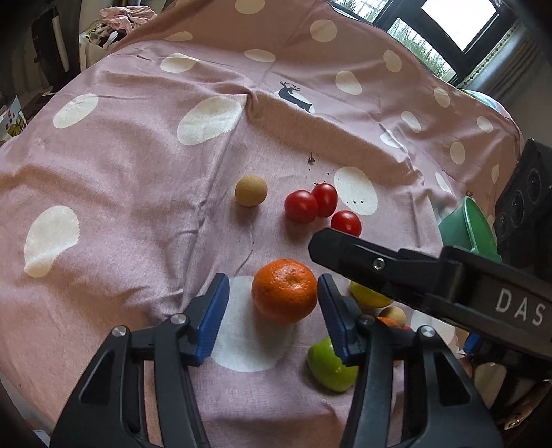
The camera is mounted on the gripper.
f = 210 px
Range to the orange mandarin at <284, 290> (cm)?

Looks like 11.7 cm.

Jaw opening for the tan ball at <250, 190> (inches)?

I'd say 1.0 in.

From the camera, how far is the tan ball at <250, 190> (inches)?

It's about 6.4 in away.

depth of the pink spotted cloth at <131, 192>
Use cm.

Close to 14.1 cm.

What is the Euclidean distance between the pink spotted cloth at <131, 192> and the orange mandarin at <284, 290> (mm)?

It comes to 140 mm.

